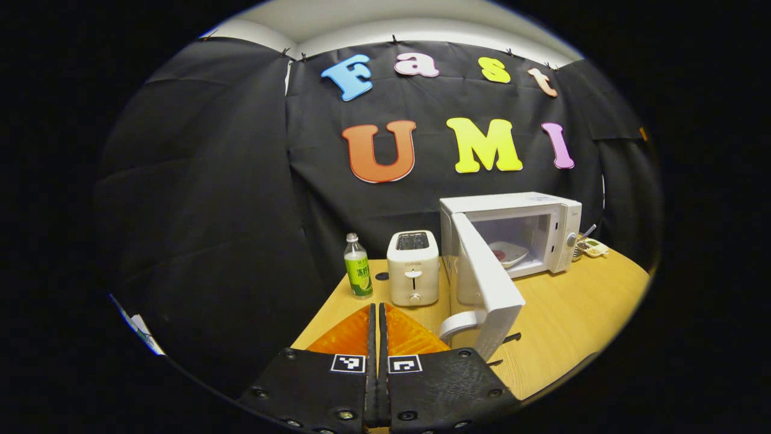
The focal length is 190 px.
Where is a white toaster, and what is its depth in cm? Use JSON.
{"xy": [414, 268], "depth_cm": 38.5}
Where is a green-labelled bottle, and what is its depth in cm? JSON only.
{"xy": [358, 268], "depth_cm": 44.6}
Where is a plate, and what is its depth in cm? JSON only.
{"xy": [508, 254], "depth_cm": 49.2}
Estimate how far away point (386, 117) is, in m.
0.696
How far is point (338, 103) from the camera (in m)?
0.682
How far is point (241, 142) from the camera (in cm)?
48.3
